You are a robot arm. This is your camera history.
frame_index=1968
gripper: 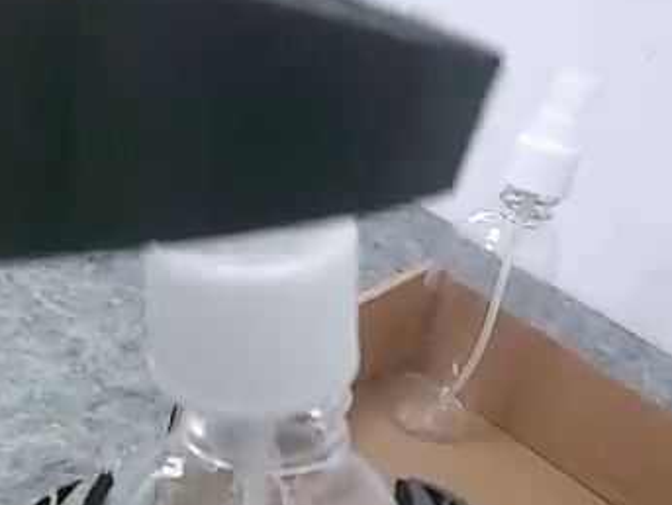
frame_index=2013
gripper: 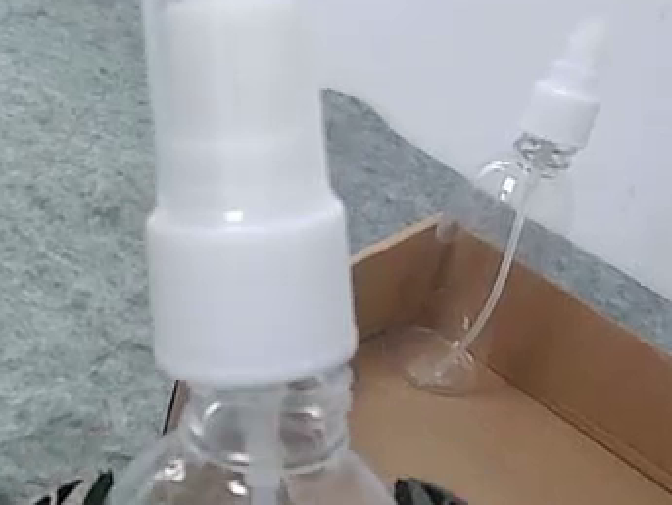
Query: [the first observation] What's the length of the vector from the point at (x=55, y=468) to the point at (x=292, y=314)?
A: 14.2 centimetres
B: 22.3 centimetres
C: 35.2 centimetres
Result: B: 22.3 centimetres
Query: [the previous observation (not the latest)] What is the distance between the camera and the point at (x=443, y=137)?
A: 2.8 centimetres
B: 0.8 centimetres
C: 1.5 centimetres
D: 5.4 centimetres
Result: D: 5.4 centimetres
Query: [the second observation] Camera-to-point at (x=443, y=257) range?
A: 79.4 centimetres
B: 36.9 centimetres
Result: B: 36.9 centimetres
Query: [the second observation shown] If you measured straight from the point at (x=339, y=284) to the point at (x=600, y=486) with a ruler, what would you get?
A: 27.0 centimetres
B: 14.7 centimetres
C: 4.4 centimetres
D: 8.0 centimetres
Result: A: 27.0 centimetres
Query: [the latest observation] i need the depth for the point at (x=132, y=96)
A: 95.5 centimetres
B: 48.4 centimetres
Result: B: 48.4 centimetres
